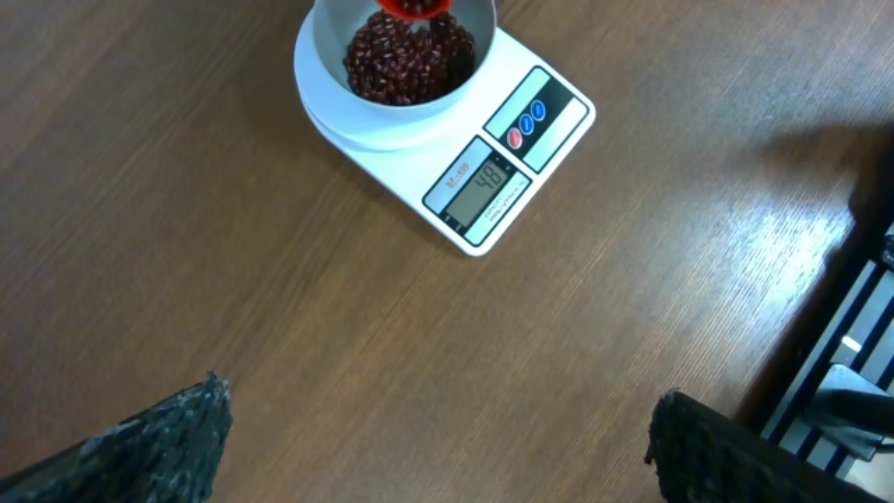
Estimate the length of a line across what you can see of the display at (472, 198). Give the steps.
Actual size ~ 5.2 cm
Endpoints: (455, 220), (499, 167)
Size in the image = sqrt((499 - 455)**2 + (220 - 167)**2) = 69 px
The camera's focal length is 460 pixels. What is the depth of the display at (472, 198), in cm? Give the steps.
Distance from the camera = focal length * actual size / size in the image = 460 * 5.2 / 69 = 34.7 cm
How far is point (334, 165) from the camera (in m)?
0.368
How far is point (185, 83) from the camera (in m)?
0.383
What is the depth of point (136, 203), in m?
0.369
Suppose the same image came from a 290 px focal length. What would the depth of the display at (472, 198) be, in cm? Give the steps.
Distance from the camera = focal length * actual size / size in the image = 290 * 5.2 / 69 = 21.9 cm
